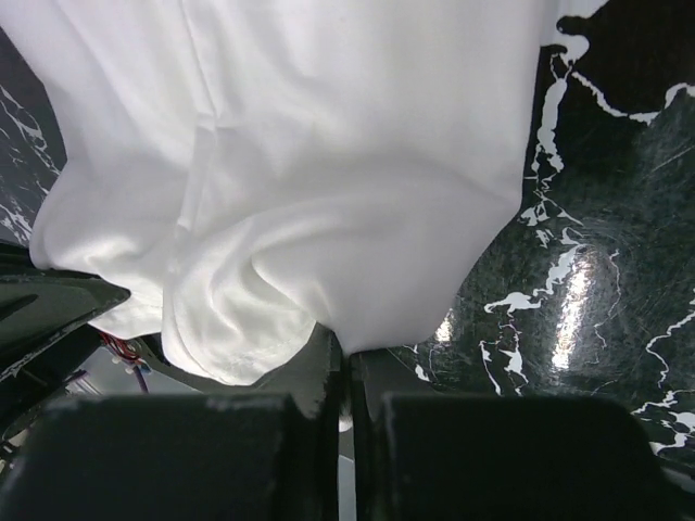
Measured in 3D, the distance from pixel (97, 248) to pixel (53, 230) is 2.3cm.
Seen from the camera, of pixel (327, 153) and pixel (53, 230) the further one is pixel (53, 230).
The depth gap between pixel (510, 202) and the farther pixel (484, 317) is 4.6cm.
Pixel (97, 248) sits 18.7cm from the camera.
A string stretched from pixel (327, 153) to pixel (484, 317) would measure 9.4cm.
The Euclidean distance from pixel (510, 202) to pixel (239, 18) measures 10.1cm.
The estimated depth of pixel (563, 17) from the camera is 9.7cm.
The z-distance from the camera to pixel (239, 18) is 13.0cm.
